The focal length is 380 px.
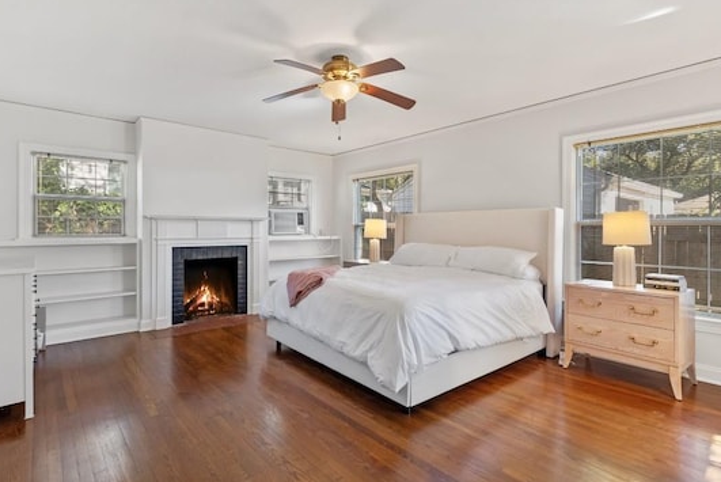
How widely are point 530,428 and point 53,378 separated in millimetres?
3539

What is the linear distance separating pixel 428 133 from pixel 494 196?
1.33 meters

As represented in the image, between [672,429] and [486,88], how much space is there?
9.58 feet

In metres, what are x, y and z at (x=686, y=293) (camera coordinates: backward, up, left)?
(-2.90, -0.39, -2.41)

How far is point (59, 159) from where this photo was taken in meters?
4.25

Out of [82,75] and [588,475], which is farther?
[82,75]

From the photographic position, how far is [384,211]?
19.6 ft

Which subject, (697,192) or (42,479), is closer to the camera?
(42,479)

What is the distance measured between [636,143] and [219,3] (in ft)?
11.8

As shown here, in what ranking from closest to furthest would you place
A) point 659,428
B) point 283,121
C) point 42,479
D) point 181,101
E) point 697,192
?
point 42,479 → point 659,428 → point 697,192 → point 181,101 → point 283,121

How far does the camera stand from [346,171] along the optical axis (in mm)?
6504

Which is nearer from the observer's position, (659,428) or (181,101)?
(659,428)

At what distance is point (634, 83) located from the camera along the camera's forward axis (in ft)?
11.2

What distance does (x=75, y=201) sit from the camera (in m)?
4.34

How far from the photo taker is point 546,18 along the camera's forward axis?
2392 millimetres

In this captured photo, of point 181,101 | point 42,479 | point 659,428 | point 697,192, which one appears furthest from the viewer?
point 181,101

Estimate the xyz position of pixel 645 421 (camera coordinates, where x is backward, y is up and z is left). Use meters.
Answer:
(-2.44, -1.13, -1.77)

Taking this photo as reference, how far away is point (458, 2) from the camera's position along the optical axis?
2.21 m

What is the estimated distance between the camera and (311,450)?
2.06 m

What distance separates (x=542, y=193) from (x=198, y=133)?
4156 mm

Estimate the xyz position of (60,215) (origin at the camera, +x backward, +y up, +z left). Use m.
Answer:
(-4.25, 0.29, 3.39)

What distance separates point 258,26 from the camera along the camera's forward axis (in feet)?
8.04

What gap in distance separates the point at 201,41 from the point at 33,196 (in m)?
2.97
